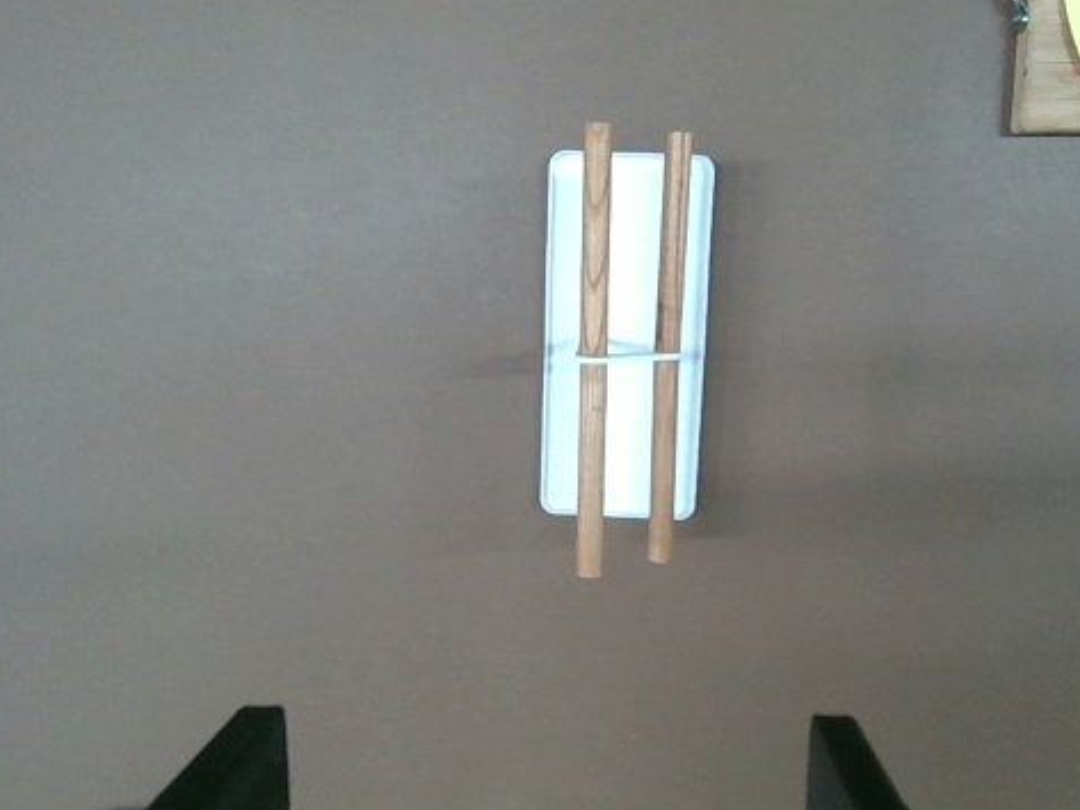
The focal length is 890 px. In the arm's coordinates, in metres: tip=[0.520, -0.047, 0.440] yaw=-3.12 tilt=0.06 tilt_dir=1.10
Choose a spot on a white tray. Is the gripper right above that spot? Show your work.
White tray: at (635, 185)
Spot straight below the gripper: (604, 460)
Gap right in the picture ≈ 0.020 m
Gap up in the picture ≈ 0.156 m
Picture right, in the arm's axes = (cos(yaw), sin(yaw)) = (cos(-3.12), sin(-3.12)) = (-1.000, -0.022)
Picture up, in the arm's axes = (-sin(yaw), cos(yaw)) = (0.022, -1.000)
Move = gap right * picture right + gap up * picture up = 0.020 * (-1.000, -0.022) + 0.156 * (0.022, -1.000) = (-0.017, -0.156) m
Goal = tip + move = (0.520, -0.047) + (-0.017, -0.156) = (0.503, -0.203) m
Length of the move = sqrt((-0.017)^2 + (-0.156)^2) = 0.157 m
Lined up (within 0.02 m)? 0.157 >= 0.02, so no
